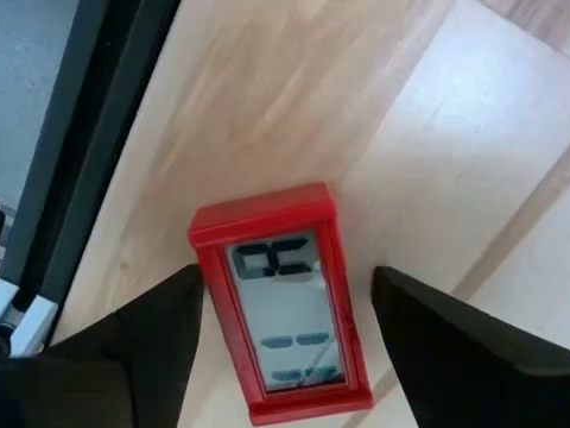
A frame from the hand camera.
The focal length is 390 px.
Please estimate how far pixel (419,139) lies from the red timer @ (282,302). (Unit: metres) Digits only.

0.048

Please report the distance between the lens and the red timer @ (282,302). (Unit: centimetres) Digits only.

9.0

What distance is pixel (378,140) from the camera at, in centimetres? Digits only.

8.8

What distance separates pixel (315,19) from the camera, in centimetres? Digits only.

7.9

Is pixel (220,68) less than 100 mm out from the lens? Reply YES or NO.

YES

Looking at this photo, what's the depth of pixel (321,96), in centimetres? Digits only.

8.4

